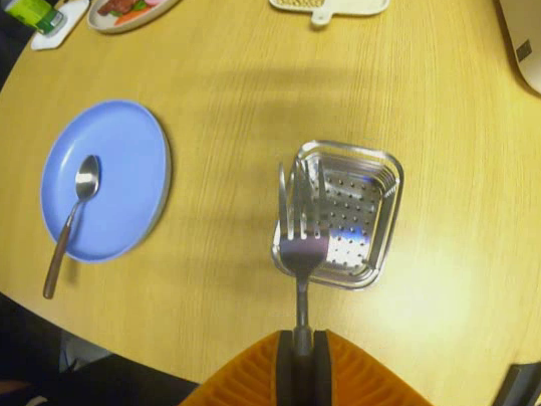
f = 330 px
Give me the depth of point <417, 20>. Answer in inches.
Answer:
12.5
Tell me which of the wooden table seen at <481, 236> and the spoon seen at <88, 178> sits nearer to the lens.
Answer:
wooden table
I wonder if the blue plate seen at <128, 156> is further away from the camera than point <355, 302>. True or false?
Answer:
true
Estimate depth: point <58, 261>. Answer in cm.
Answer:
32.5
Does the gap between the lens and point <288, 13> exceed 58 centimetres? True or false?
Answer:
false
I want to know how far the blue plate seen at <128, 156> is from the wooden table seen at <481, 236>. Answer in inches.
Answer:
15.5
